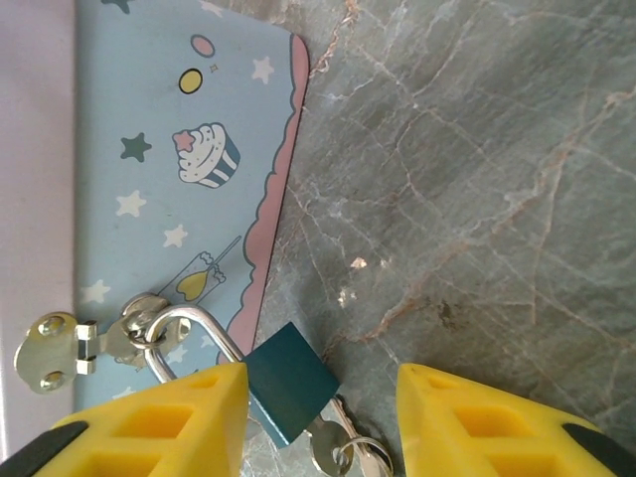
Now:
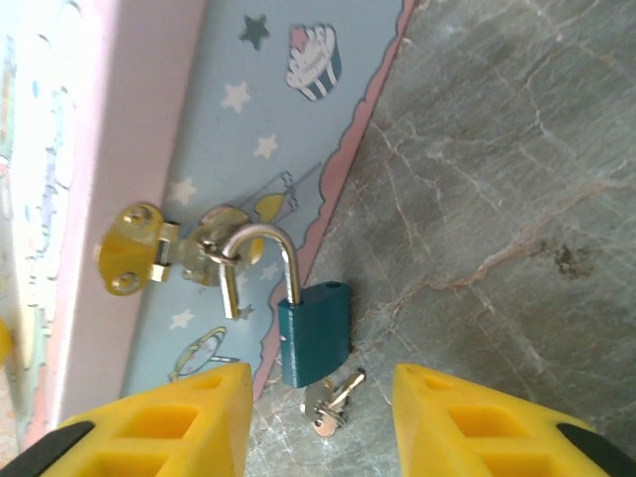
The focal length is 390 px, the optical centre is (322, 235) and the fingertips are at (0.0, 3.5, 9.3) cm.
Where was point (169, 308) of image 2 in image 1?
[106, 391]
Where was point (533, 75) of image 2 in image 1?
[400, 140]
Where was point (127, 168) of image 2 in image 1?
[31, 288]
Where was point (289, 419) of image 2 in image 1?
[256, 464]
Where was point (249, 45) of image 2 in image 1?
[133, 160]
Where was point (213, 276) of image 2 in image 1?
[143, 357]
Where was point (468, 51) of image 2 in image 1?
[349, 117]
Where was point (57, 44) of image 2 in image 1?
out of view
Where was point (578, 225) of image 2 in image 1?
[452, 281]
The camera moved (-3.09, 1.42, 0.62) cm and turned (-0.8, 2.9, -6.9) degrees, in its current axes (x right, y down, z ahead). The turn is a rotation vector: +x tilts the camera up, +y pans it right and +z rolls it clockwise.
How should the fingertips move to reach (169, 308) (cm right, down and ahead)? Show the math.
Same point in image 1: (106, 391)
Lens distortion: small
With the camera's turn undone = (106, 391) rotated by (0.8, -2.9, 6.9) degrees = (63, 361)
Parallax in x = 63 − 169 = -106 px
Pixels from centre = 63 − 322 = -259 px
Depth = (focal length × move right − pixels from centre × move ahead) ÷ parallax = (390 × (-3.09) − (-259) × 0.62) ÷ (-106) = (-1205.1 − (-160.58)) ÷ (-106) = -1044.52 ÷ (-106) = 9.9 cm
Right of the camera = (x − centre x) × depth ÷ focal length = (169 − 322) × 9.9 ÷ 390 = -3.9 cm
Down from the camera = (y − centre y) × depth ÷ focal length = (308 − 235) × 9.9 ÷ 390 = 1.9 cm
From the fingertips = (right, down, depth) − fingertips = (-3.9, 1.9, 9.9) − (0.0, 3.5, 9.3) = (-3.9, -1.6, 0.6) cm
Between the fingers? maybe
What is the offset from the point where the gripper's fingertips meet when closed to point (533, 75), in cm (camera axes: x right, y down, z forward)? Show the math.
Same point in image 1: (400, 140)
Lens distortion: small
With the camera's turn undone = (400, 140) rotated by (0.8, -2.9, 6.9) degrees = (391, 144)
Parallax in x = 391 − 533 = -142 px
Pixels from centre = 391 − 322 = 69 px
Depth = (focal length × move right − pixels from centre × move ahead) ÷ parallax = (390 × (-3.09) − 69 × 0.62) ÷ (-142) = (-1205.1 − 42.78) ÷ (-142) = -1247.88 ÷ (-142) = 8.8 cm
Right of the camera = (x − centre x) × depth ÷ focal length = (533 − 322) × 8.8 ÷ 390 = 4.8 cm
Down from the camera = (y − centre y) × depth ÷ focal length = (75 − 235) × 8.8 ÷ 390 = -3.6 cm
From the fingertips = (right, down, depth) − fingertips = (4.8, -3.6, 8.8) − (0.0, 3.5, 9.3) = (4.8, -7.1, -0.5) cm
Between the fingers? no
